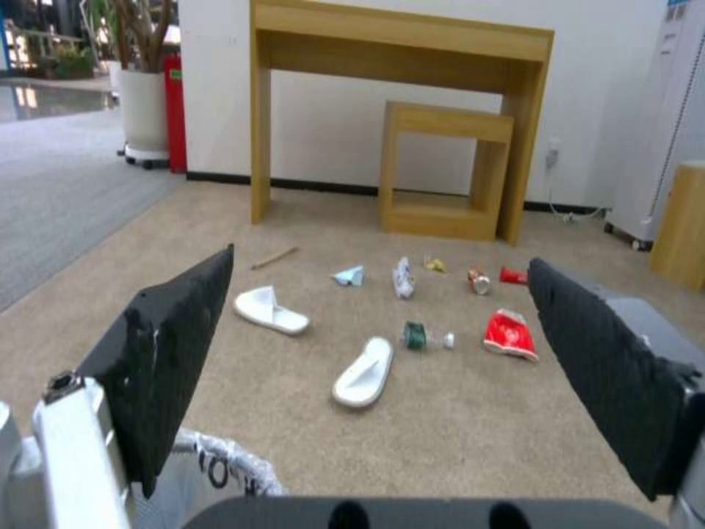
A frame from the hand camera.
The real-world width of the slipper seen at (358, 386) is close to 4 inches.
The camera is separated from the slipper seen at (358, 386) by 33 inches.
